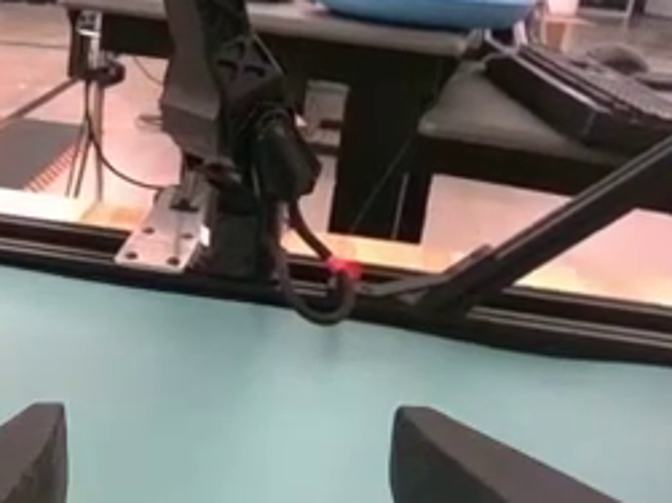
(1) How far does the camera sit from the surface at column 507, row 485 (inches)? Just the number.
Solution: 3.4
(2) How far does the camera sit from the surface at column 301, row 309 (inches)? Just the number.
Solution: 25.2
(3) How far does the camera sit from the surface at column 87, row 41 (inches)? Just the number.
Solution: 46.4
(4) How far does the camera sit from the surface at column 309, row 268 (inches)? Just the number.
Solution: 26.9
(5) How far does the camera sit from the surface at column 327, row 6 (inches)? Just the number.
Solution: 42.2
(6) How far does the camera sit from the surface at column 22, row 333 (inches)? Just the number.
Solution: 22.5
